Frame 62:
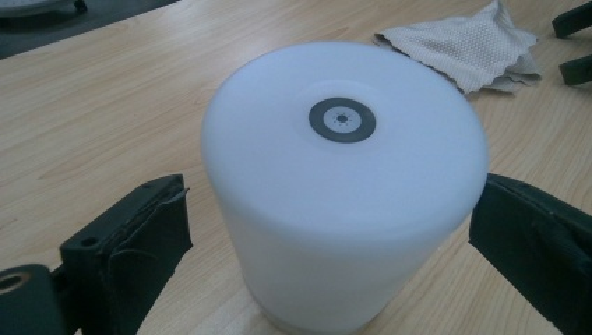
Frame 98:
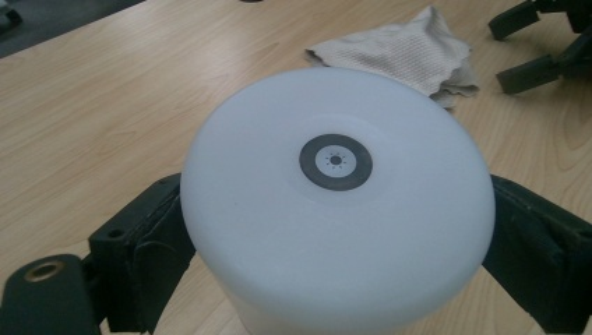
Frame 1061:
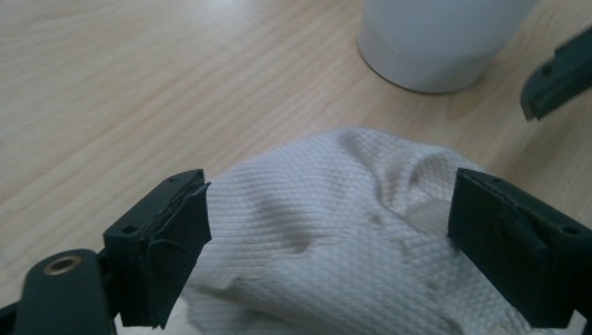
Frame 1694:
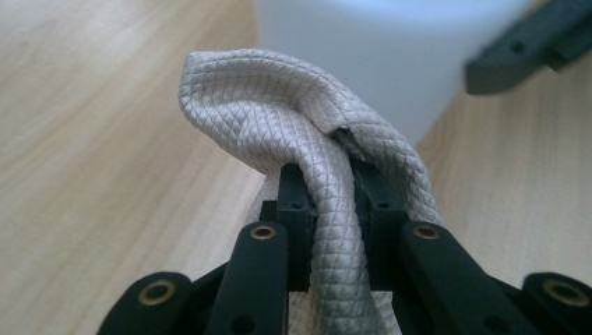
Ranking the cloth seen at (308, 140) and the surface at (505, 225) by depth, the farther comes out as the surface at (505, 225).
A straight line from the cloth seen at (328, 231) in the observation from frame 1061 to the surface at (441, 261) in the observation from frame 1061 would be 36 mm long.
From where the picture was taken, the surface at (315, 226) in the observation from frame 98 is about 61 mm away.
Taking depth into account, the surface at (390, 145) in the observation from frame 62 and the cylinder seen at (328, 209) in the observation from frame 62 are 28 mm apart.
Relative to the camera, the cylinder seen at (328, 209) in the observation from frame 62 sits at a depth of 75 mm.
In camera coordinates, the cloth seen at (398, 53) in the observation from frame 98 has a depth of 271 mm.
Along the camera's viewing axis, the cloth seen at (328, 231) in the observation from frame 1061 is 103 mm out.
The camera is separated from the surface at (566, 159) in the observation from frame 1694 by 191 mm.
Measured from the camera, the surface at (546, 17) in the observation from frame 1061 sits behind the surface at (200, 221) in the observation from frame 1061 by 126 mm.
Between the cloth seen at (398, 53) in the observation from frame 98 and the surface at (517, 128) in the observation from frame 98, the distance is 119 mm.
